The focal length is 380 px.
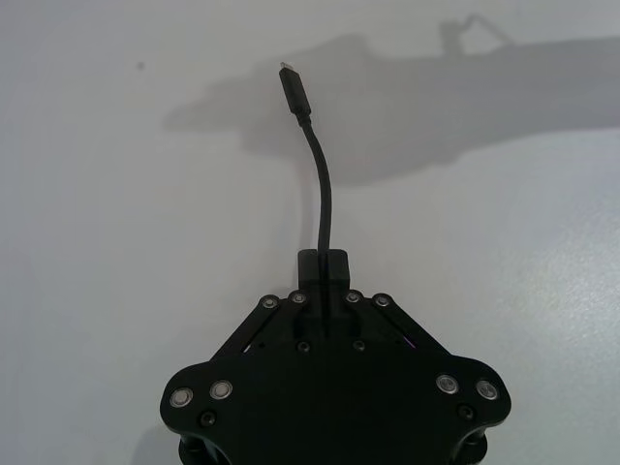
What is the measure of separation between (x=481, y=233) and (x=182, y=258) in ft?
0.516

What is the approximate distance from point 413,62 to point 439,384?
0.191 metres

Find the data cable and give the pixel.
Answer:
[325, 194]

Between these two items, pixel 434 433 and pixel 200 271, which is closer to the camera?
pixel 434 433

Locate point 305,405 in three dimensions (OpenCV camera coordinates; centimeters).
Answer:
(-0.2, 4.6, 9.8)

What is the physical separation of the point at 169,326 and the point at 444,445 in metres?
0.148

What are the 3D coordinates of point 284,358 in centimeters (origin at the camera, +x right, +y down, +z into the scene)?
(-0.8, 3.9, 11.1)

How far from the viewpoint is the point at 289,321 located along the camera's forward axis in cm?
14.2

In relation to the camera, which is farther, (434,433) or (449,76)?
(449,76)

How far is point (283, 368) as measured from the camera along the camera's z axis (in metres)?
0.109

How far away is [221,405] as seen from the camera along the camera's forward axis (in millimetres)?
98

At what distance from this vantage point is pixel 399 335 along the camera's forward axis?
0.135m

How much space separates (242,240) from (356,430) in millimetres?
135

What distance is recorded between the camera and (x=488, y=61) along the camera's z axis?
0.725ft

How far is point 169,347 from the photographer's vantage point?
0.625 ft

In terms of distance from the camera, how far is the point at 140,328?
0.195 m

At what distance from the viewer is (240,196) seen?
0.729ft
